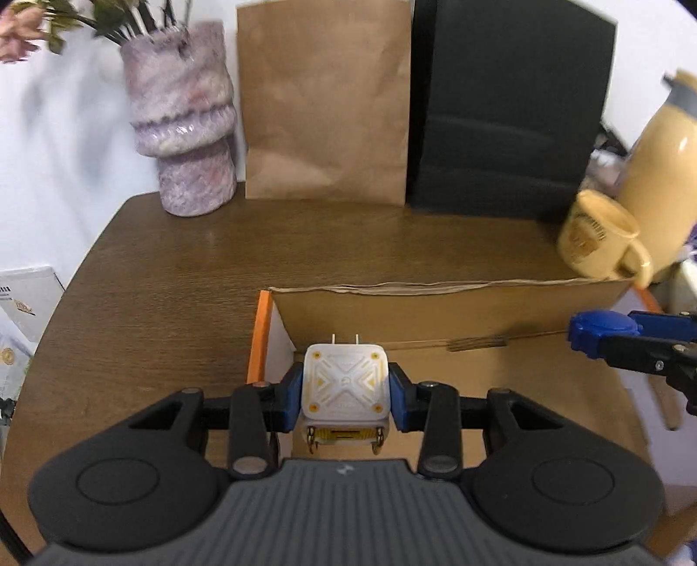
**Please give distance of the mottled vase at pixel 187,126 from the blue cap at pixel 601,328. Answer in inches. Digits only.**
15.9

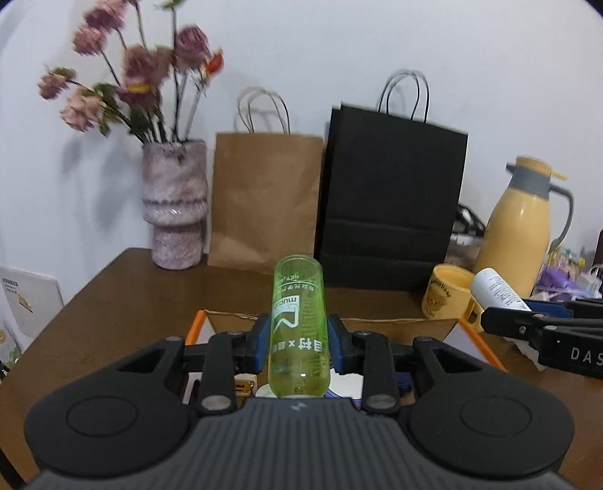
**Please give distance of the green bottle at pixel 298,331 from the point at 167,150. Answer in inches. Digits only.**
16.0

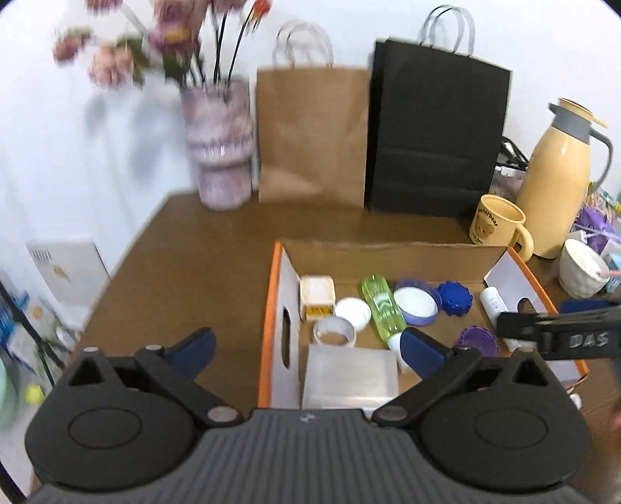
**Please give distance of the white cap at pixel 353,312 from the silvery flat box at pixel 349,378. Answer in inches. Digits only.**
3.9

